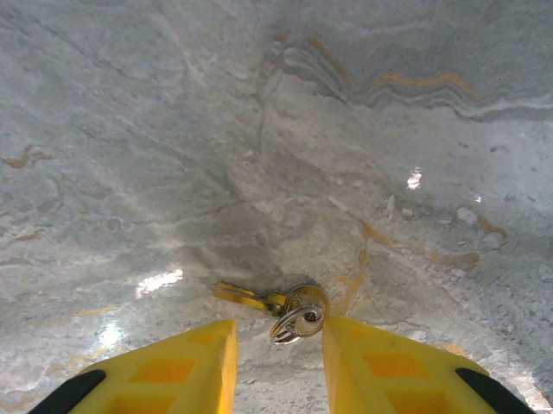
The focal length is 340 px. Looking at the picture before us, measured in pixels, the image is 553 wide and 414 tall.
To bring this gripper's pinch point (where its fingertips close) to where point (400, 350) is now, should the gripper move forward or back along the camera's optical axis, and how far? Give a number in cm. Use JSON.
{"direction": "back", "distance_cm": 2.2}

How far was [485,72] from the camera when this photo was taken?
0.076 meters

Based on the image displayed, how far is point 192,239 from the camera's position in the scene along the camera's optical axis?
9.1cm

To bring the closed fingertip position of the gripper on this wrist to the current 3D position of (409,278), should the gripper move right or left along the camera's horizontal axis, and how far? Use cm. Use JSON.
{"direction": "right", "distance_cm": 3.6}

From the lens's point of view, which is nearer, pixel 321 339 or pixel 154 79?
pixel 154 79

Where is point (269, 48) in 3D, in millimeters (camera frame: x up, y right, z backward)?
(35, -2, -75)

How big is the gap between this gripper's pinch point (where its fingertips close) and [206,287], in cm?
2.5

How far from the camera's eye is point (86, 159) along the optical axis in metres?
0.084

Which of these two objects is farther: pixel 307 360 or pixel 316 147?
pixel 307 360

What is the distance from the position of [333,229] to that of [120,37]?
6.8 cm

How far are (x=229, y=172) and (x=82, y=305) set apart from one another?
0.061 meters

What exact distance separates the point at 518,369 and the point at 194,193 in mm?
115

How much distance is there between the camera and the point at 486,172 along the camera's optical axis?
8.5 centimetres

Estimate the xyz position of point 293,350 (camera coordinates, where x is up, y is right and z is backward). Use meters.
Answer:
(-0.045, 0.005, -0.105)

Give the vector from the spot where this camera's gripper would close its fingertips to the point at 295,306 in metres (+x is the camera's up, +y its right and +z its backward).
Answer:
(0.007, 0.004, -0.002)

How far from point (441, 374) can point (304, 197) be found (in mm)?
48

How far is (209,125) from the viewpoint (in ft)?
0.265

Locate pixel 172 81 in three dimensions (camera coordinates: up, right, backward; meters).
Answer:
(0.029, -0.024, -0.077)

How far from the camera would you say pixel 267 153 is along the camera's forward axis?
3.27 inches

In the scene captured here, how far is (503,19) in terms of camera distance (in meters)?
0.073

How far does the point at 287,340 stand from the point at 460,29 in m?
0.090

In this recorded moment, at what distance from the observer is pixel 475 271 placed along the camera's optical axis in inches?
3.73

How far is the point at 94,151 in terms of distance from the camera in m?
0.083

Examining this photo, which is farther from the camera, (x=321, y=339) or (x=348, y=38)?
(x=321, y=339)
